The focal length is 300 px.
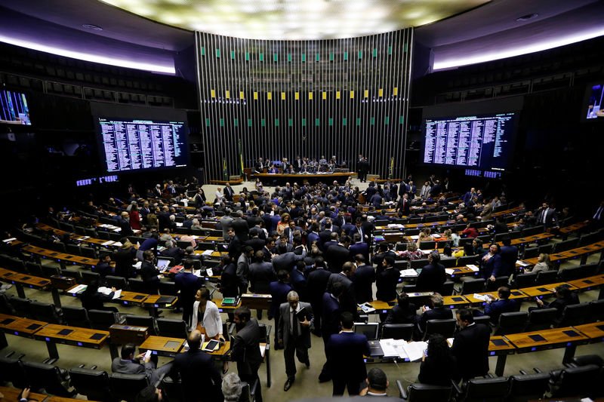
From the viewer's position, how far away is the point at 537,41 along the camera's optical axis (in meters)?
14.4

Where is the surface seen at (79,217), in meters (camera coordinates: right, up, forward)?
(-8.07, -0.60, 10.80)

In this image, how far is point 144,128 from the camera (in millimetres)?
13953

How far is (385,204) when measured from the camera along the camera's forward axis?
12.0 metres

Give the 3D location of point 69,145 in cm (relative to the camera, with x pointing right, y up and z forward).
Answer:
(-930, 224, 1191)

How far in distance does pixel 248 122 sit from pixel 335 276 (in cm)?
1707

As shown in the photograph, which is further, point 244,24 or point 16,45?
point 244,24

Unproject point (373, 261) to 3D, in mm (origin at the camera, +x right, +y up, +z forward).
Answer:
(1249, -1057, 5207)

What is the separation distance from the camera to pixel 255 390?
335cm

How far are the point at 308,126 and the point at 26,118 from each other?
1409 cm

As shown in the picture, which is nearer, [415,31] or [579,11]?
[579,11]

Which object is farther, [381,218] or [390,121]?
[390,121]

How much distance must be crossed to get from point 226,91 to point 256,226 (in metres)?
14.6

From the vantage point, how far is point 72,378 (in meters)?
3.29

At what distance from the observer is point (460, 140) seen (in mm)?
13922

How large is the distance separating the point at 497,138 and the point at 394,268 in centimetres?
1090

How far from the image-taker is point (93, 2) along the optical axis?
11336mm

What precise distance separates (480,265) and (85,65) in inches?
715

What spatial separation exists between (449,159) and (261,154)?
11374mm

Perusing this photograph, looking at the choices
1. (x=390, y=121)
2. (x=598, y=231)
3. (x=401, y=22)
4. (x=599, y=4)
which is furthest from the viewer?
(x=390, y=121)

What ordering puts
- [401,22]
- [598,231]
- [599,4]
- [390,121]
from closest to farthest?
[598,231]
[599,4]
[401,22]
[390,121]

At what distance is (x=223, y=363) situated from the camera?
405 centimetres

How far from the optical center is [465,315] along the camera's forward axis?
324 centimetres
